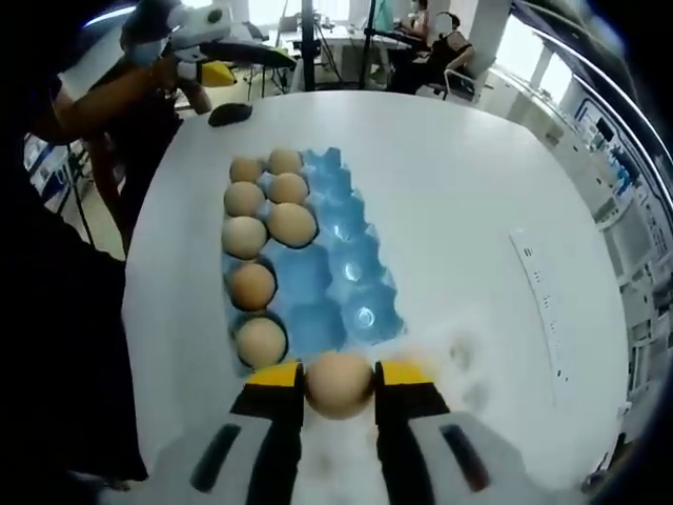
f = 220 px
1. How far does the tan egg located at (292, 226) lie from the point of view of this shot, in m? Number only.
0.188
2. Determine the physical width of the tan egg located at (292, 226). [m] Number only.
0.045
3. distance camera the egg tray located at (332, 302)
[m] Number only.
0.176
